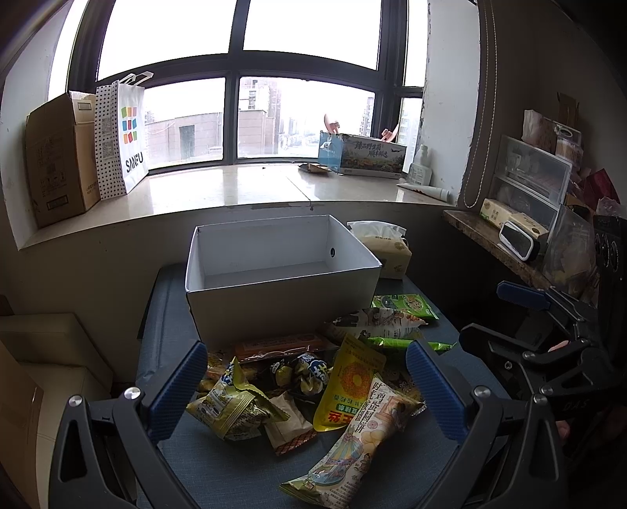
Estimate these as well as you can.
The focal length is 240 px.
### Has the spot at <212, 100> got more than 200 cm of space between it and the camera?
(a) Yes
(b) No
(b) No

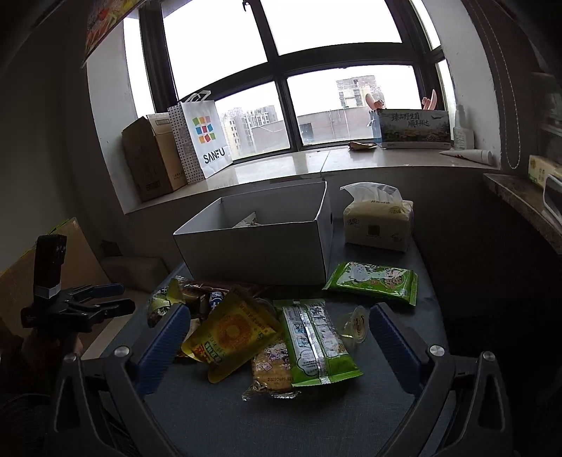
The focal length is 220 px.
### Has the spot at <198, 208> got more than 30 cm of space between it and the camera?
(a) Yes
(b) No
(a) Yes

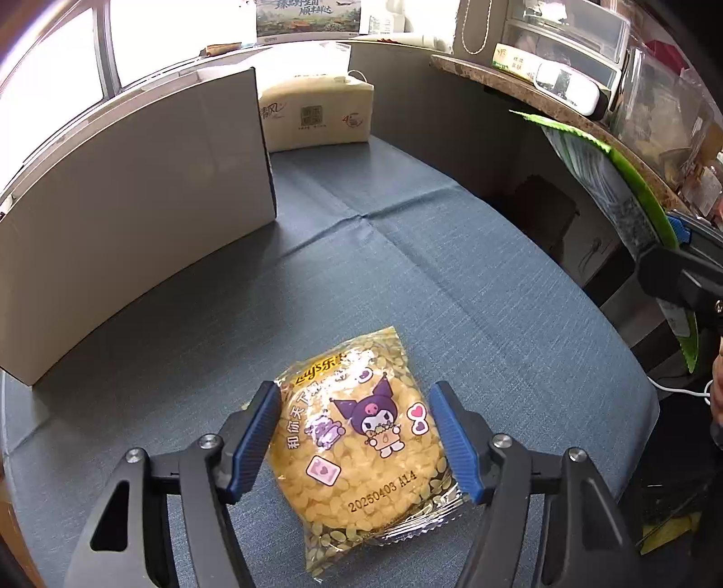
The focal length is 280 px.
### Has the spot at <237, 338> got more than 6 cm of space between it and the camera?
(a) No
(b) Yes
(b) Yes

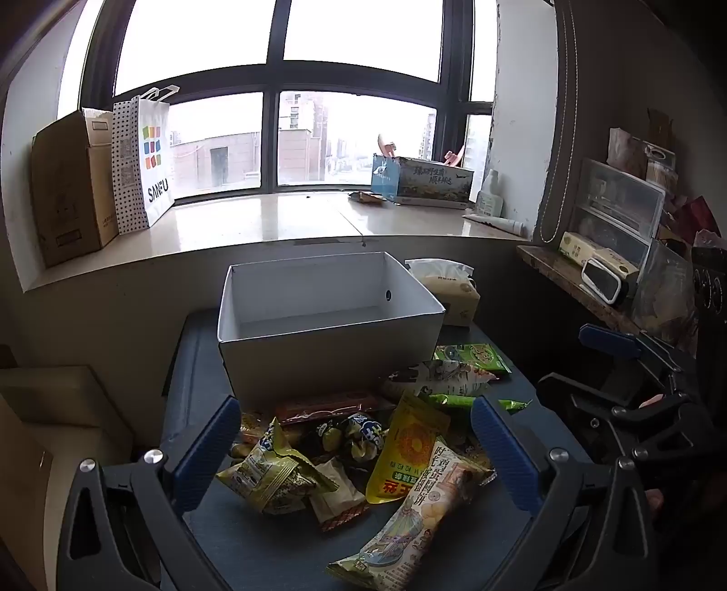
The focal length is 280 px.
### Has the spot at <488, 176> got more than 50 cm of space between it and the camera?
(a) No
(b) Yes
(b) Yes

